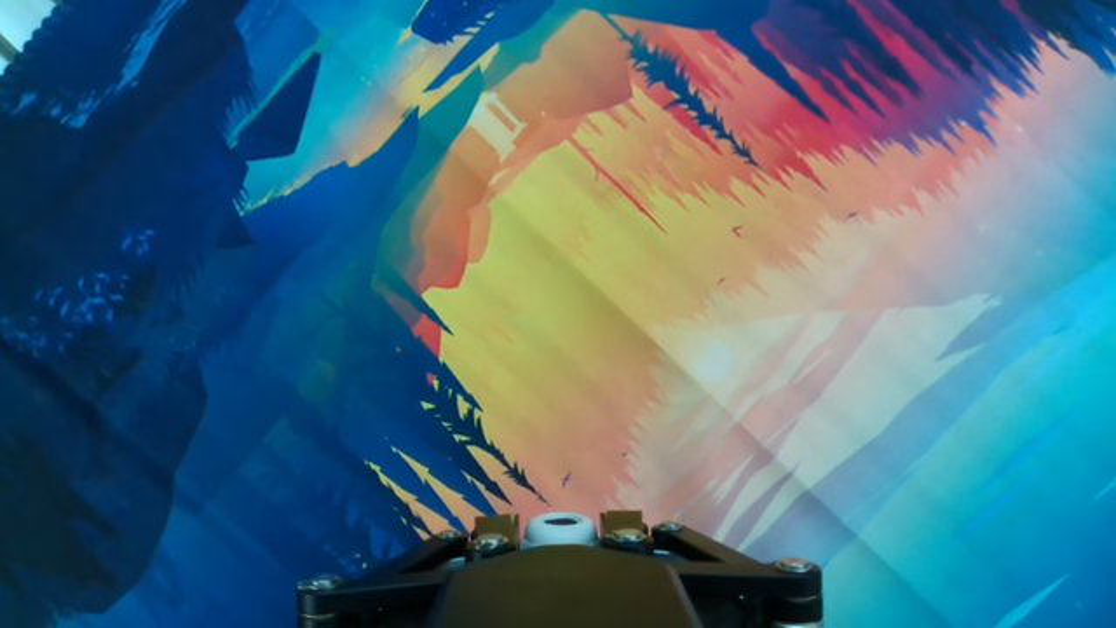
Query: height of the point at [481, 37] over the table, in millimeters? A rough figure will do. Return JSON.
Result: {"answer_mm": 0}
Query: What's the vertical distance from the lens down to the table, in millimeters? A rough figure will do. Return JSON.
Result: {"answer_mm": 476}
